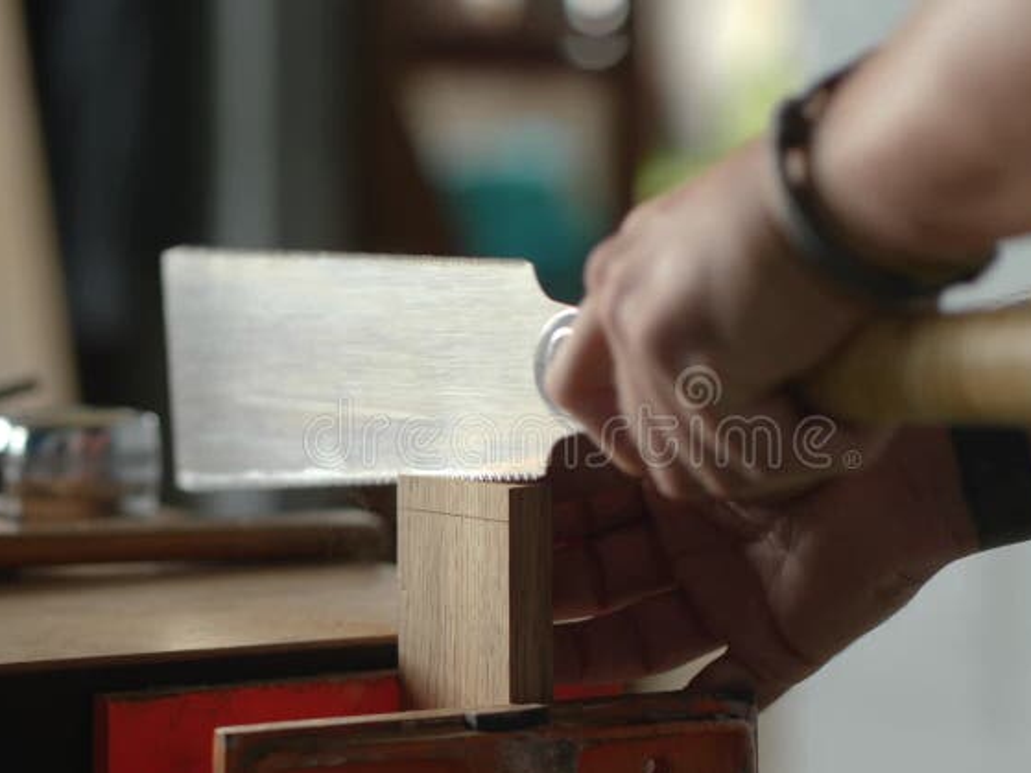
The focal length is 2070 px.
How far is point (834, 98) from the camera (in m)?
0.559
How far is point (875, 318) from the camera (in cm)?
57.2
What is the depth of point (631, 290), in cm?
59.5
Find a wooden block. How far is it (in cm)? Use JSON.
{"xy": [474, 593], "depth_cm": 66.3}
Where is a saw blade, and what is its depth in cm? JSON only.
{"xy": [355, 369], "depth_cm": 76.3}
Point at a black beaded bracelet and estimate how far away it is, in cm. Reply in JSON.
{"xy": [816, 225], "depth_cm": 55.6}
